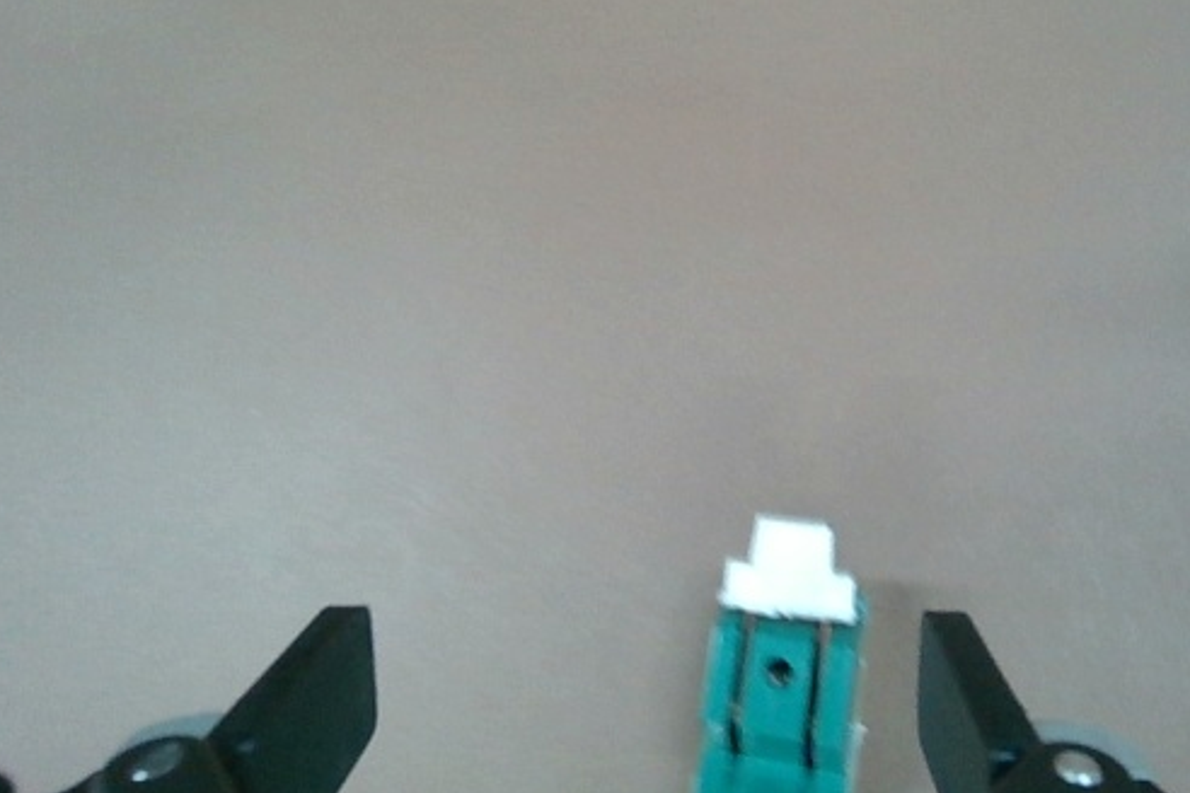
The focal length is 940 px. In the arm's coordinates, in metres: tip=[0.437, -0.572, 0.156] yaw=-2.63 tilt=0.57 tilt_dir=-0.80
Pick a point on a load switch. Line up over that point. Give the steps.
Load switch: pixel (775, 741)
Going straight down, the gripper lands at: (739, 705)
Offset right in the image ≈ 0.009 m
Offset up in the image ≈ -0.010 m
Image right, in the arm's axes = (cos(yaw), sin(yaw)) = (cos(-2.63), sin(-2.63)) = (-0.872, -0.490)
Image up, in the arm's axes = (-sin(yaw), cos(yaw)) = (0.490, -0.872)
Move = offset right × image right + offset up × image up = 0.009 × (-0.872, -0.490) + (-0.010) × (0.490, -0.872) = (-0.013, 0.004) m
Goal = tip + move = (0.437, -0.572) + (-0.013, 0.004) = (0.424, -0.568) m
Distance to move = √((-0.013)² + 0.004²) = 0.014 m
Lined up already (within 0.02 m)? 0.014 < 0.02, so yes
